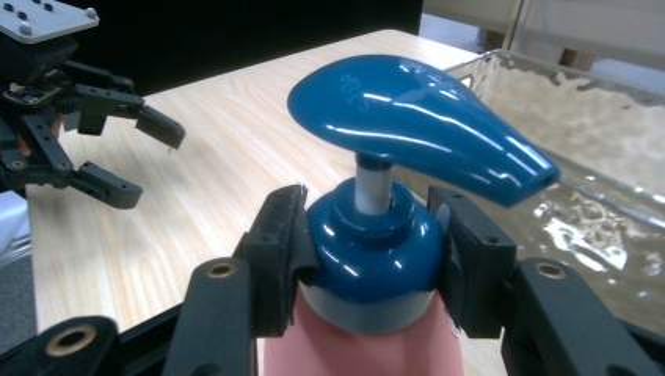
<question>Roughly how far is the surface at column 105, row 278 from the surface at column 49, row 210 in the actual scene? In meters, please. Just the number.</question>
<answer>0.112</answer>
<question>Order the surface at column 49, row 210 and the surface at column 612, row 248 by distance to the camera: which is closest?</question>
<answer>surface at column 612, row 248</answer>
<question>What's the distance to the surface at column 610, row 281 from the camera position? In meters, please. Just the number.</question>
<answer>0.183</answer>
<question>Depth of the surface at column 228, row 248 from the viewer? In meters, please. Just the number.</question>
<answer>0.255</answer>
